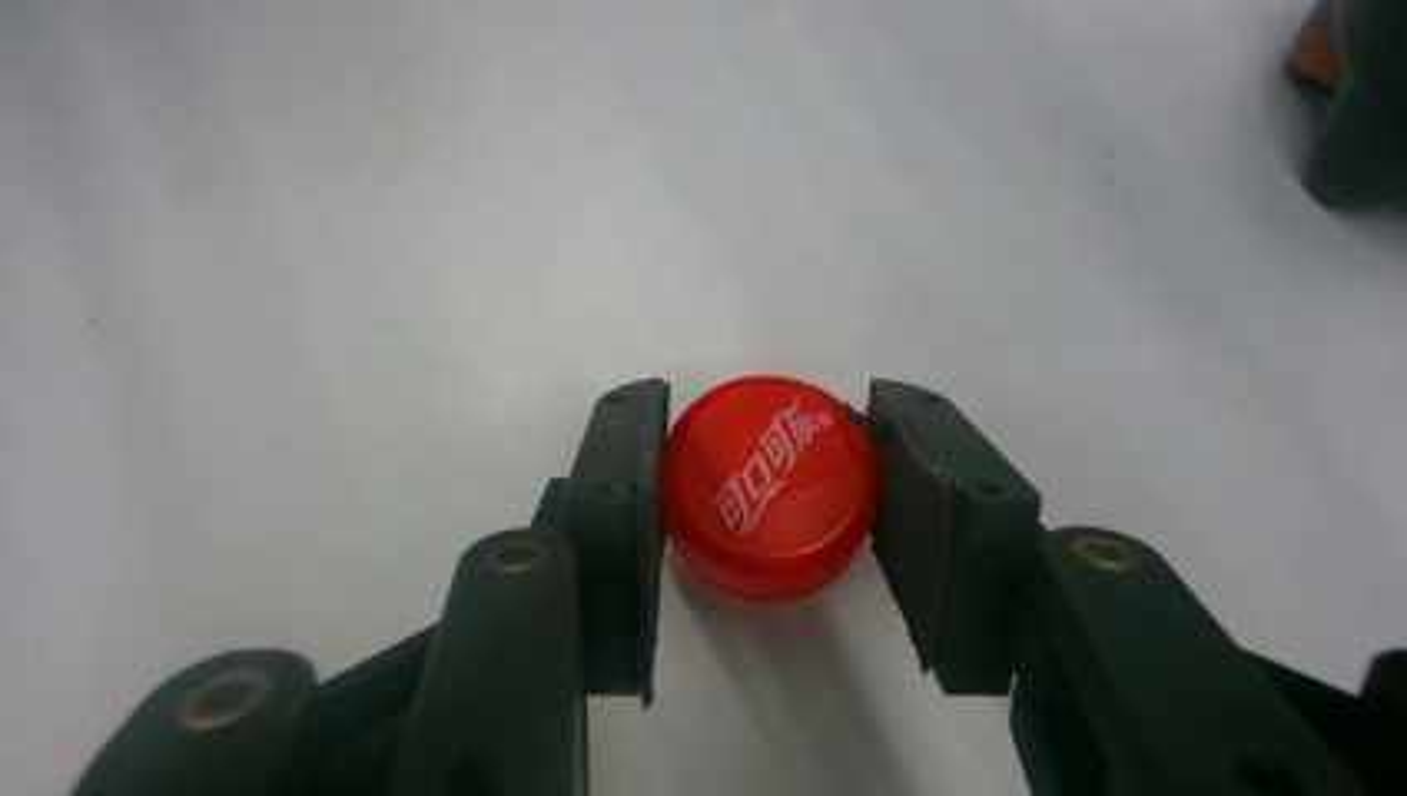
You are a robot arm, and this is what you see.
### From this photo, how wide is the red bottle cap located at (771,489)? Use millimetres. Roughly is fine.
around 25 mm

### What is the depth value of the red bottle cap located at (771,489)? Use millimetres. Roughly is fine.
around 82 mm

